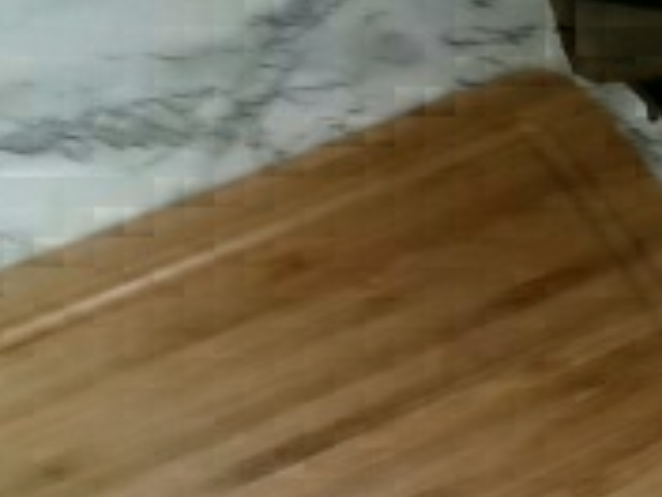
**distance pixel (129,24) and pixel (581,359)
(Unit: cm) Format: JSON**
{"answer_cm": 18.6}

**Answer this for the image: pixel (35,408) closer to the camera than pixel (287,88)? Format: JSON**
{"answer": true}

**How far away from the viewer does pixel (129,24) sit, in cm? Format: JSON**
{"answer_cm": 39.8}

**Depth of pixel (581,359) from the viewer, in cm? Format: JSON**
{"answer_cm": 32.3}

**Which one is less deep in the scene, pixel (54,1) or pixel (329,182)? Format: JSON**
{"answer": "pixel (329,182)"}

